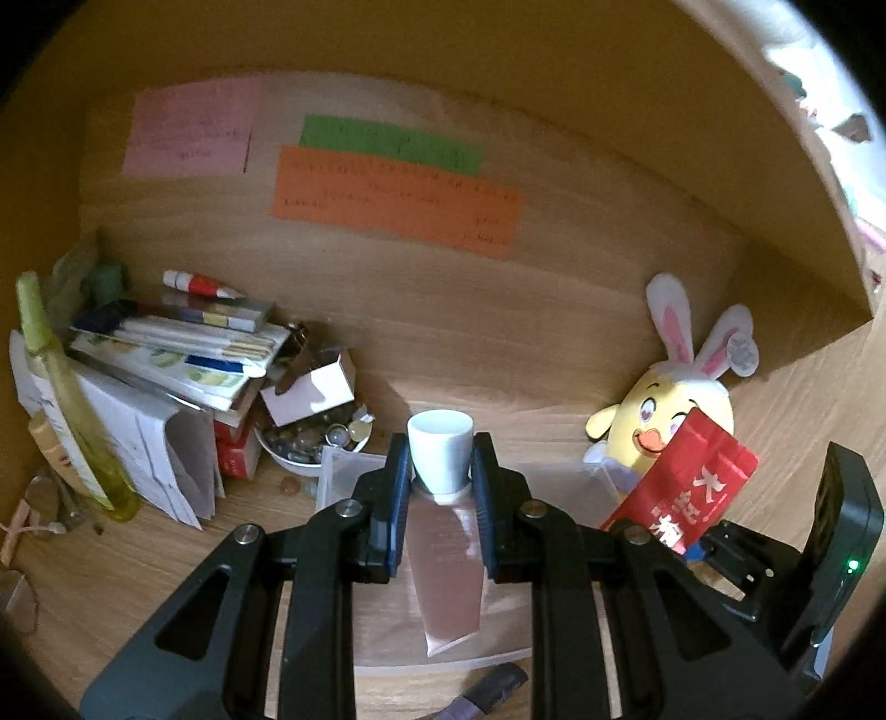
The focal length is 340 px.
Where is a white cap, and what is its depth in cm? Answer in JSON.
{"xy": [441, 456], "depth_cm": 10.3}
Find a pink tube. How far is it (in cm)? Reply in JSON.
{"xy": [447, 560], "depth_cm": 10.9}
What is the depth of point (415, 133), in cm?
22.2
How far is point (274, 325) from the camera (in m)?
0.267
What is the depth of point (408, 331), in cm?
31.8
